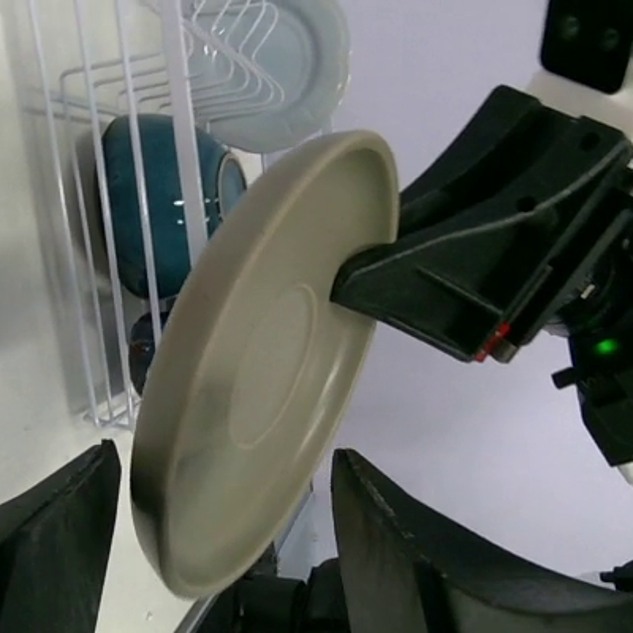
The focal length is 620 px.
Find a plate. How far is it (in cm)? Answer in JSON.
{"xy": [258, 356], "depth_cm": 18.7}
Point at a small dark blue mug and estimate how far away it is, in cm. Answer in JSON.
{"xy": [223, 182], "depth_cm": 38.4}
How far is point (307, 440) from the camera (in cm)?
23.9
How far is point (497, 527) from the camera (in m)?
0.819
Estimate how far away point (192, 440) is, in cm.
15.7
